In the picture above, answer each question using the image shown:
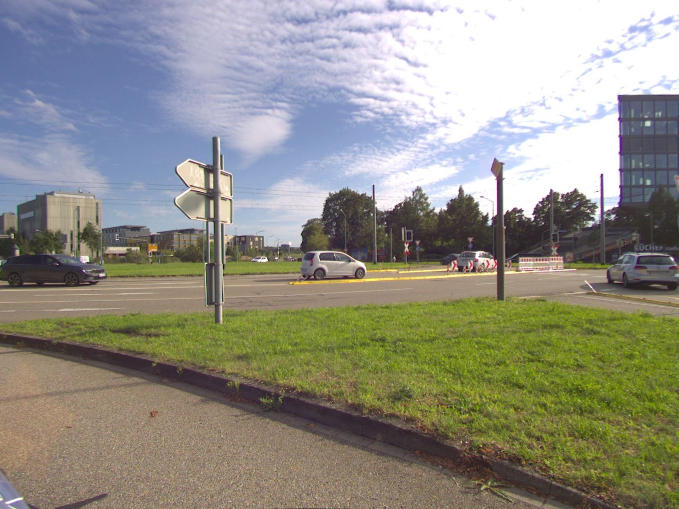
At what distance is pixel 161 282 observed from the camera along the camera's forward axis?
20718 millimetres

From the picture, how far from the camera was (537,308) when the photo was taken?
936 cm

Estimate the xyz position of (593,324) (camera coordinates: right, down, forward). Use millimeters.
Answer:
(4346, 1162, 7529)

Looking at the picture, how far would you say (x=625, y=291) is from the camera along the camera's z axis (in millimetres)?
16639

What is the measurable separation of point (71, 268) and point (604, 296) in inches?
833

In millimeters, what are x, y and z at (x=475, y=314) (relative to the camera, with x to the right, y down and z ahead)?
(2844, 1226, 9077)

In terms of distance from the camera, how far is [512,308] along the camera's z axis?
962 centimetres

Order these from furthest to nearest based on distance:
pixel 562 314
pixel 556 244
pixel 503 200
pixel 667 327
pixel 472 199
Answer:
1. pixel 472 199
2. pixel 556 244
3. pixel 503 200
4. pixel 562 314
5. pixel 667 327

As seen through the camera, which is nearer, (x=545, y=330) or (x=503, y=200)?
(x=545, y=330)

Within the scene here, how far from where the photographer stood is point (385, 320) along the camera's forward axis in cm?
814

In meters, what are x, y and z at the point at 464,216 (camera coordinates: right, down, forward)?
(19.34, -5.81, 67.25)

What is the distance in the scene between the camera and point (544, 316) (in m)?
8.39

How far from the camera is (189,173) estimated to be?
707cm

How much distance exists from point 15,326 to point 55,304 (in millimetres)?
5185

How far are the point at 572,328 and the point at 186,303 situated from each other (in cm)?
987

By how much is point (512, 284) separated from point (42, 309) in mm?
17938

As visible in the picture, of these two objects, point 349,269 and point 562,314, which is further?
point 349,269

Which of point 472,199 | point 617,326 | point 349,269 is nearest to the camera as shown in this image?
point 617,326

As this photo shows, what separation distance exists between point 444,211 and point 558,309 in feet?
212

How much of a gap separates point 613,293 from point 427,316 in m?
10.7

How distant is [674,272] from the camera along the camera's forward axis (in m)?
16.8

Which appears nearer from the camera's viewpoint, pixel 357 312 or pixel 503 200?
pixel 357 312

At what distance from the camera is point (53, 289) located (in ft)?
57.3
